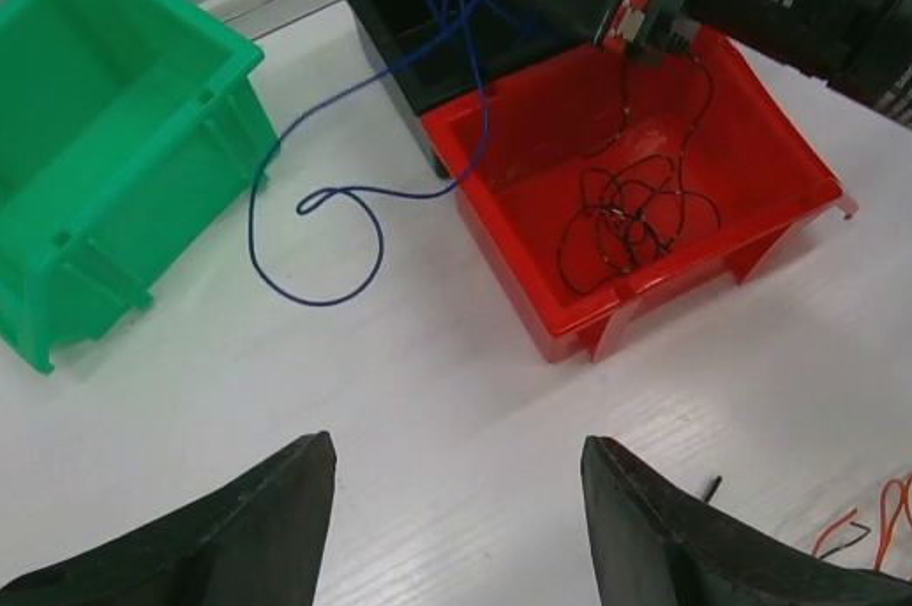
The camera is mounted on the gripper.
Question: Suppose the gripper extends 15 cm forward. Do the fingertips end up short of the point level with the red bin near <581, 111>? Answer yes or no.
Answer: Yes

Question: Compared to the green bin near <92, 124>, is the red bin near <581, 111> more to the left or to the right in this photo?
Answer: Right

Question: Does pushing the gripper 50 cm ahead make its fingertips undershoot the green bin near <92, 124>? Answer yes or no.
Answer: No

